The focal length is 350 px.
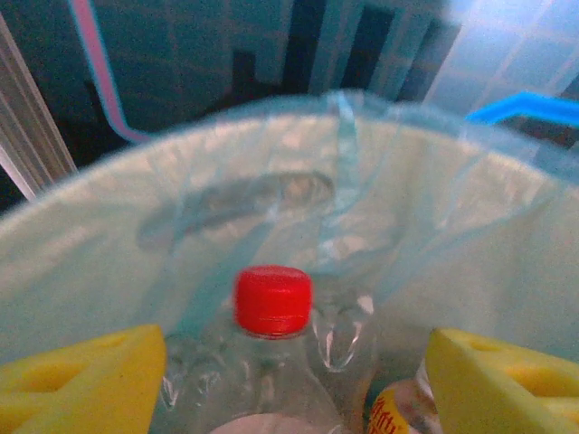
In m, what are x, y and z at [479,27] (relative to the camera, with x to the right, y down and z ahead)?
(0.118, -0.118, 0.217)

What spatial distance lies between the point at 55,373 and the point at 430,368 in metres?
0.087

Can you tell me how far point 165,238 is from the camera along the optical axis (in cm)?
14.1

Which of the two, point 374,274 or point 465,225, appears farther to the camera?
point 374,274

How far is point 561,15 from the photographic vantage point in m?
0.207

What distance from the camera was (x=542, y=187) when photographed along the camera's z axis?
0.134 meters

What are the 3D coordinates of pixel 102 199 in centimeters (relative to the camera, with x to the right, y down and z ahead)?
(-5.9, -0.5, 11.0)

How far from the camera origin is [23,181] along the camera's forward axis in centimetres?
32.6

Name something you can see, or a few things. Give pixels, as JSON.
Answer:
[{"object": "clear red-capped bottle", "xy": [273, 298]}]

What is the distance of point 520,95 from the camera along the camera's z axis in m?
0.248

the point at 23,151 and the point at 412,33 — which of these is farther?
the point at 23,151

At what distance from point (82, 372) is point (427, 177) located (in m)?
0.137

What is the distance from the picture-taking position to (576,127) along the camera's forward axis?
0.862 feet

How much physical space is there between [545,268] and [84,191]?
174 millimetres

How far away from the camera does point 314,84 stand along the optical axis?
26.1 centimetres

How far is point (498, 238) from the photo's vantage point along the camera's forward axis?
15.1 cm

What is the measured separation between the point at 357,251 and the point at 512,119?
177 millimetres

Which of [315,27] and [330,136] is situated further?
[315,27]
